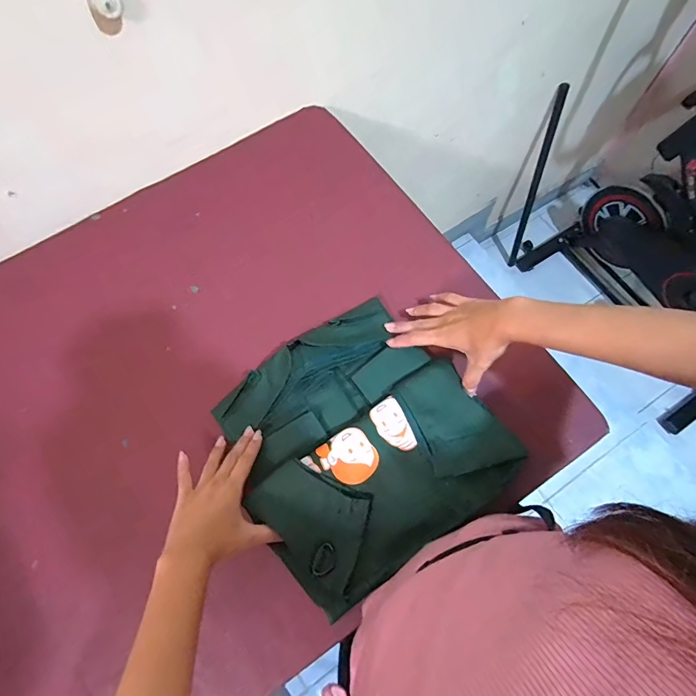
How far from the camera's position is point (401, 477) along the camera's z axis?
431 mm

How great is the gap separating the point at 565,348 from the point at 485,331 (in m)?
0.07

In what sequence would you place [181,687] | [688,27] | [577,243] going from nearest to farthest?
[181,687]
[688,27]
[577,243]

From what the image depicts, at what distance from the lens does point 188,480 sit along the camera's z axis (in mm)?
432

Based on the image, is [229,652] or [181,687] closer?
[181,687]

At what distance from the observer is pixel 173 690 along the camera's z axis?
279mm

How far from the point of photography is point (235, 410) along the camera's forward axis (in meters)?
0.48

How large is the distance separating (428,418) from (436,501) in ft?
0.29

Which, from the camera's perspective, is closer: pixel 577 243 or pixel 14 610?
pixel 14 610

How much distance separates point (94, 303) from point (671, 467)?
4.823 ft

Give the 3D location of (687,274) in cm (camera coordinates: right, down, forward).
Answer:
(103.3, -22.3, 124.3)

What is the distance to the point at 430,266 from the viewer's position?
0.54 meters

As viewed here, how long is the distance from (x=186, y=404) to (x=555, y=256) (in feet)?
5.04

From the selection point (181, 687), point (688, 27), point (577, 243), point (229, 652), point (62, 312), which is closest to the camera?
point (181, 687)

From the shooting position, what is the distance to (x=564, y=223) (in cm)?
171.4

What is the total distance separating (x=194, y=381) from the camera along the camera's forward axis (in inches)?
20.67

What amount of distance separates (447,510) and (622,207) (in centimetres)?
134.0

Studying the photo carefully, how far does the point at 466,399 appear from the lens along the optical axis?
45.8 cm

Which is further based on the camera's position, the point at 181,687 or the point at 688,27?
the point at 688,27

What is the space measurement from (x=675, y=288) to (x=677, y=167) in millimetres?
384

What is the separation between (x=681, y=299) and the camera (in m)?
1.31

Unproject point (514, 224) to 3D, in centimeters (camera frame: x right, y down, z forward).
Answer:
(62.2, -46.4, 152.7)

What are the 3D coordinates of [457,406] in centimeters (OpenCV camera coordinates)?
(12.3, 6.6, 45.8)
